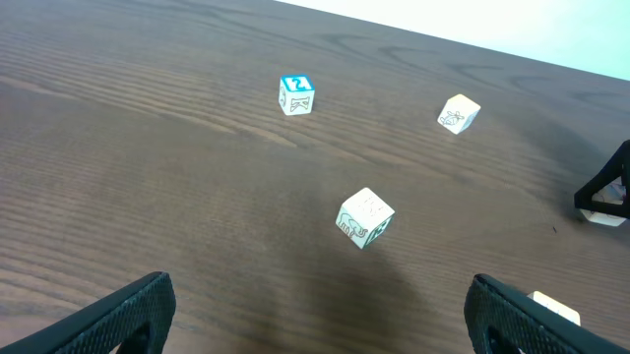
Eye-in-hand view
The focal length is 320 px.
What distance is the surface at 544,36 from the camera at? No need to be exact.
Depth: 0.56 m.
Between the surface at 602,181 and the surface at 36,270, what's closest to the camera?
The surface at 36,270, I think.
0.11 m: is the surface at 439,281 farther than that from the camera?
yes
Tell me the distance from the camera to the surface at 431,173. No need to be exact.
The surface at 431,173 sits about 0.32 m away.
Give me the depth of the surface at 18,260. No need to be exact.
Close to 0.20 m.
What's the z-distance of the surface at 613,18 from the camera? No need to be exact.
Estimated at 0.53 m.
Say how far the surface at 36,270 is from the surface at 544,36. No need to be exact.
Around 0.74 m.
